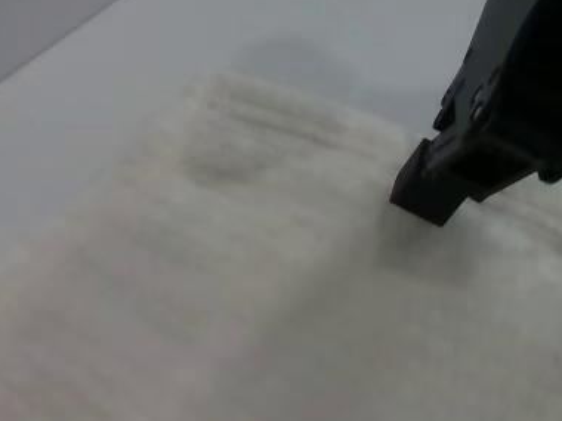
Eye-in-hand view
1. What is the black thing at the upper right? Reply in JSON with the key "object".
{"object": "robot gripper"}
2. Can you tell how far the towel at (221, 374) is from the camera?
approximately 0.255 m
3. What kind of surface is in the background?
A plain, pale grey surface
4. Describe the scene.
A blurry, off-white cloth, likely a towel, lies spread over a pale, smooth surface and fills most of the view. A black gripper reaches in from the upper right, with its tip close to the cloth.
5. What's the depth of the spot at pixel (8, 149) in this frame?
approximately 0.341 m
6. I need to know which of the spot at pixel (476, 350) and the spot at pixel (271, 71) is farther from the camera.
the spot at pixel (271, 71)
